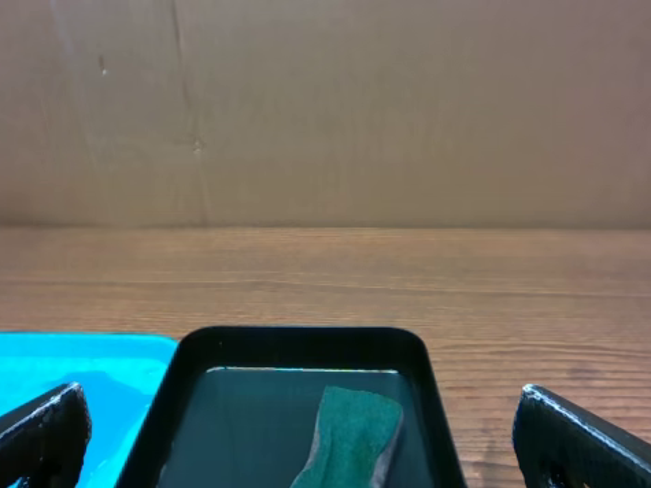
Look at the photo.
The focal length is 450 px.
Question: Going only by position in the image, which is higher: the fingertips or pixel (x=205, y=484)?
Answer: the fingertips

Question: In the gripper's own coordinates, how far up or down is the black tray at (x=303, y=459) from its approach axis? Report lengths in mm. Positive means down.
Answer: 179

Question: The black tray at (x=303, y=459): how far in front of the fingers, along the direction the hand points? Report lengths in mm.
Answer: 135

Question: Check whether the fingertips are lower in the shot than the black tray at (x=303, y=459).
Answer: no

